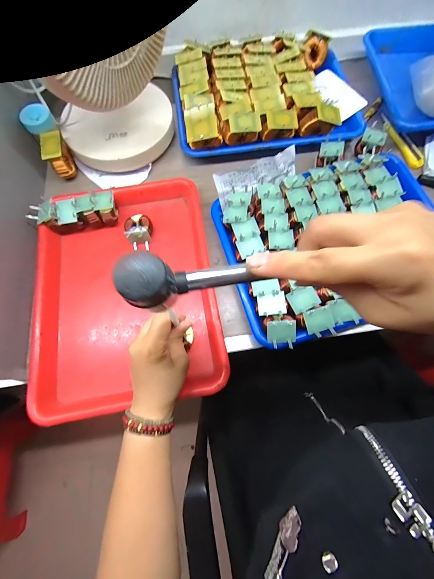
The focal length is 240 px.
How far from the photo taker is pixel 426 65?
15.73 inches

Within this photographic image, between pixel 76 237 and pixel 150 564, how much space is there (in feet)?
1.342

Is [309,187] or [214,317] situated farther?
[309,187]

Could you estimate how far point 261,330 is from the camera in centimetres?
32.0

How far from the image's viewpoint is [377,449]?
0.603ft

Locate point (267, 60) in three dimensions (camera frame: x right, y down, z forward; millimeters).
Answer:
(91, -414, 433)

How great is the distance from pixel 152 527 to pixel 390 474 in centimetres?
21.4

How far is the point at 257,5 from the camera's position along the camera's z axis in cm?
44.1

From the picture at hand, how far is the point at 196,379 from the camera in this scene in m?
0.318

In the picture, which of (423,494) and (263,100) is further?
(263,100)

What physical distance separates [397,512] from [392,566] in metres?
0.034

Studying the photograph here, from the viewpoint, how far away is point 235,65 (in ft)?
1.419

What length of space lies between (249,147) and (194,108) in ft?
0.360

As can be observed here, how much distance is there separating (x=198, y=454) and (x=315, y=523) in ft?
1.064

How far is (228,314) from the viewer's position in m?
0.354

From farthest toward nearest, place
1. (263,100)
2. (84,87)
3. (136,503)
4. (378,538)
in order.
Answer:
(263,100), (84,87), (136,503), (378,538)

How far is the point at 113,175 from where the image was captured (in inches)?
16.91

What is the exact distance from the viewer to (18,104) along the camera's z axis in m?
0.387

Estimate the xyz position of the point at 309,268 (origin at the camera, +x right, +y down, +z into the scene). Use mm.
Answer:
(51, -12, 133)

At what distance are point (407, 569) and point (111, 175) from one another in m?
0.553

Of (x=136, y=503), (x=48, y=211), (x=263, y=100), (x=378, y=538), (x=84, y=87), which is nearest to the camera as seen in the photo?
(x=378, y=538)

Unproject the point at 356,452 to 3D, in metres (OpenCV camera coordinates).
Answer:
(0.109, 0.128, 0.188)

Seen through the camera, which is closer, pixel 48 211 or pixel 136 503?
pixel 136 503
